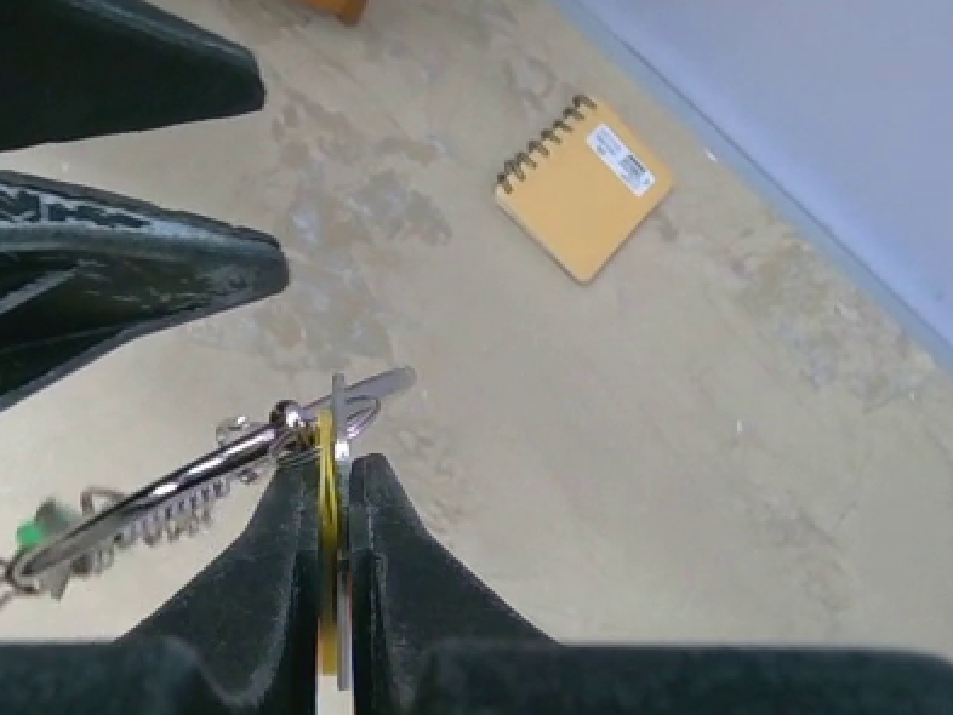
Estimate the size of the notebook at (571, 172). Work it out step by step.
Real span ~ 8.4 cm
Opposite edges: (536, 139), (632, 231)
Apparent span = sqrt((632 - 536)**2 + (231 - 139)**2) = 133 px
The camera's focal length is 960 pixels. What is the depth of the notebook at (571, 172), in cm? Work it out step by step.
Depth = focal length * real span / apparent span = 960 * 8.4 / 133 = 60.6 cm
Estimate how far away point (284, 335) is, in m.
0.540
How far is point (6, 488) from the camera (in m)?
0.486
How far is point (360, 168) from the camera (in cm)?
57.6
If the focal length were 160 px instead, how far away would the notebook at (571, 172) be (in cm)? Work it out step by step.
Depth = focal length * real span / apparent span = 160 * 8.4 / 133 = 10.1 cm
